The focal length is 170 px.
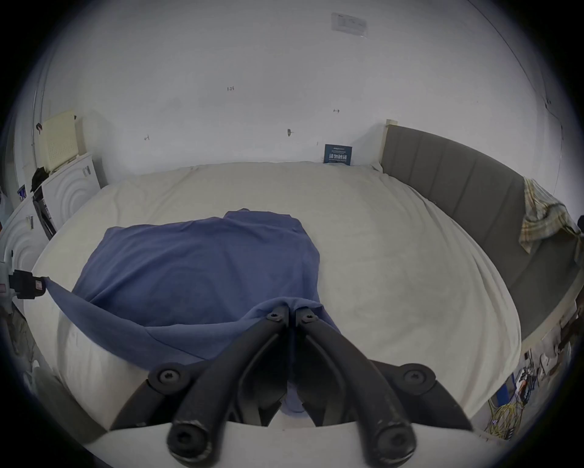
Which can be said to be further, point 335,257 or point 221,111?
point 221,111

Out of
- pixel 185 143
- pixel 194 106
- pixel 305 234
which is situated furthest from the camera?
pixel 185 143

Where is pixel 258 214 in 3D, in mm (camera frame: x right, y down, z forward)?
(-82, -49, 417)

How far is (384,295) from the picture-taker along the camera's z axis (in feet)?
0.914

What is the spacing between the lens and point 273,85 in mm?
722

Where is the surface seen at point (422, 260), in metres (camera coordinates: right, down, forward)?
(0.312, 0.061, 0.335)

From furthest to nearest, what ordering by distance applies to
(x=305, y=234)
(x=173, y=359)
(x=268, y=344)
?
(x=305, y=234) → (x=173, y=359) → (x=268, y=344)

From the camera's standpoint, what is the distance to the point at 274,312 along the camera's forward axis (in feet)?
0.327

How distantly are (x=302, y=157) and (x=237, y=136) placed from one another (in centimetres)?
41.4

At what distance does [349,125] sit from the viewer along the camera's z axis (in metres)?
0.879

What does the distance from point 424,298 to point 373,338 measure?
146 mm

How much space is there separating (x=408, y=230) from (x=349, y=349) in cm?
47.5

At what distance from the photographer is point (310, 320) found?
3.52 inches

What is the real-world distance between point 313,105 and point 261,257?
0.930 meters

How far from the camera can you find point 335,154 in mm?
991

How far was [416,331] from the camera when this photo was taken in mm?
217

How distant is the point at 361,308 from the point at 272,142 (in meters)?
0.974

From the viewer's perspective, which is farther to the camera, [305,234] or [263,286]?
[305,234]

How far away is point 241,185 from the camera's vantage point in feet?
2.104

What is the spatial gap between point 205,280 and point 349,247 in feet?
1.007

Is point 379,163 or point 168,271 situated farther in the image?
point 379,163

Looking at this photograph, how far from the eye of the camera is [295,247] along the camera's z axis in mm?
356

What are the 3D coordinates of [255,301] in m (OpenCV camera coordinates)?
(-0.059, 0.110, 0.267)
